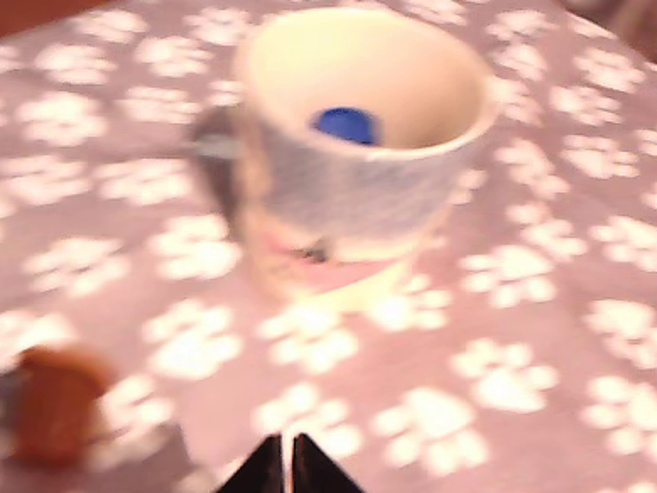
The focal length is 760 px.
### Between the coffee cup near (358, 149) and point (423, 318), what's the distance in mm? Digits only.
87

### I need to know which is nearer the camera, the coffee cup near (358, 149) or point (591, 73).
coffee cup near (358, 149)

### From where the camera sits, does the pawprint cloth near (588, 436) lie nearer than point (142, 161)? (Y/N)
Y

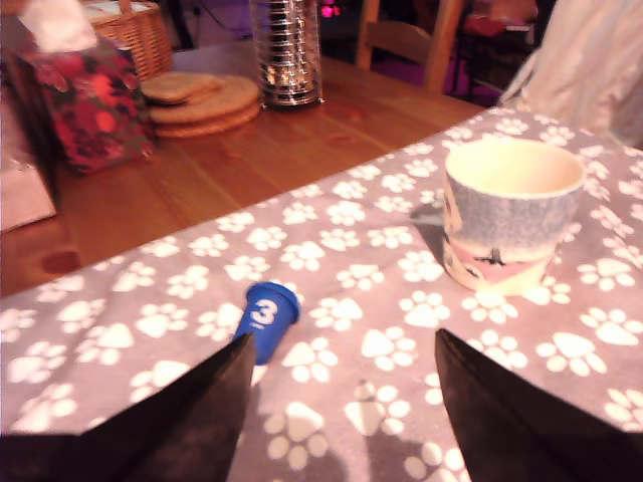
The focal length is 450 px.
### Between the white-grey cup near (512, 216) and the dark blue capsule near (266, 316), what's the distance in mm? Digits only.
153

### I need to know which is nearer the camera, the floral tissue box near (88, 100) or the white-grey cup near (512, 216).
white-grey cup

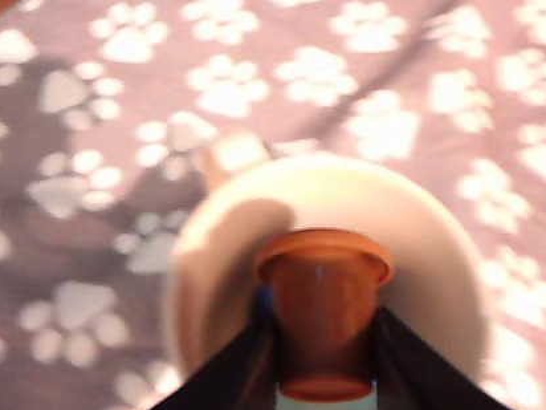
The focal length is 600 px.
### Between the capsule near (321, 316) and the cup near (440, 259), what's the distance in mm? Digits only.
56

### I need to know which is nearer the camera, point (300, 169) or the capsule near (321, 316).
capsule near (321, 316)

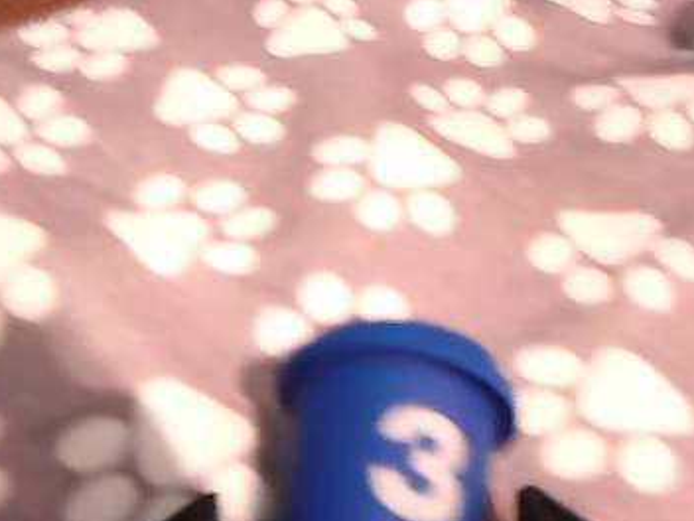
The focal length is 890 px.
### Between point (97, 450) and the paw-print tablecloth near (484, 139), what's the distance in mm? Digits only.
114

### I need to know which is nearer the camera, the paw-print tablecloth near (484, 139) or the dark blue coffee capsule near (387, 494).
dark blue coffee capsule

